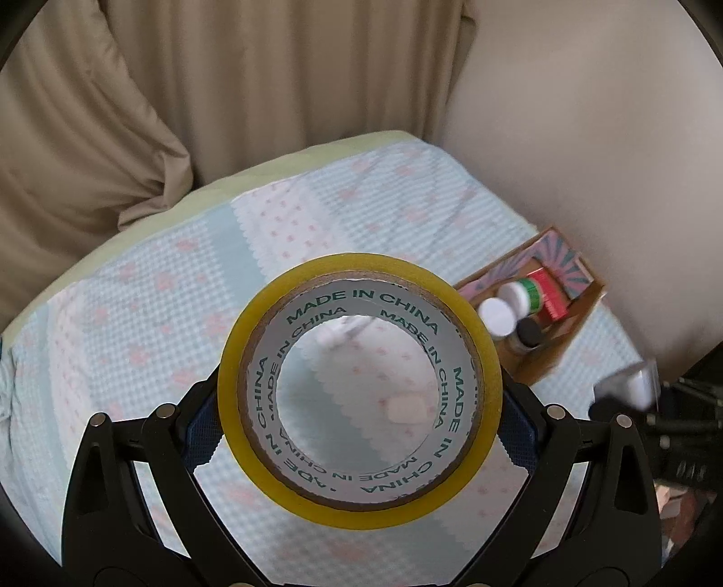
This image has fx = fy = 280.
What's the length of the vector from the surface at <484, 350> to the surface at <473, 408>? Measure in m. 0.02
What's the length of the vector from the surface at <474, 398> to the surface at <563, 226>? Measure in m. 0.82
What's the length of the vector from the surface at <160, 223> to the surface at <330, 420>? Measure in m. 0.55
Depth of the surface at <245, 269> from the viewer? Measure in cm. 46
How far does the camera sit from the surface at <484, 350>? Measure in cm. 9
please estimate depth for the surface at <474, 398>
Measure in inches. 3
